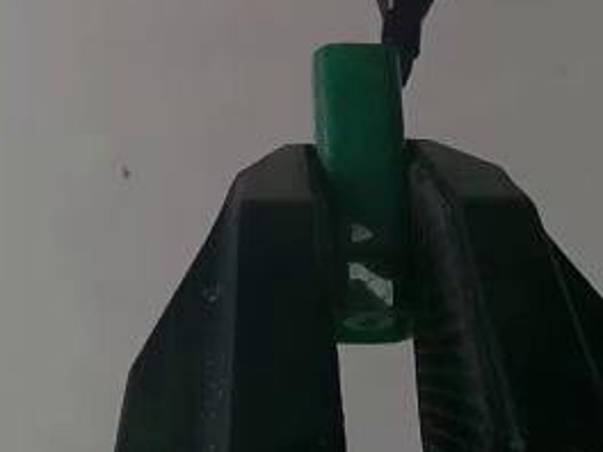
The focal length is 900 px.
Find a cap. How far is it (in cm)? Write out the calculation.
Pixel: (357, 149)
Edge pixels: (354, 45), (369, 344)
Apparent span = √((369 − 354)² + (344 − 45)²) = 299 px
Actual span ≈ 3.2 cm
Depth = focal length × actual span ÷ apparent span = 900 × 3.2 ÷ 299 = 9.6 cm
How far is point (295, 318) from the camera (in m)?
0.067
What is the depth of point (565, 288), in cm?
7.0
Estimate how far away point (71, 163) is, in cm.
20.7
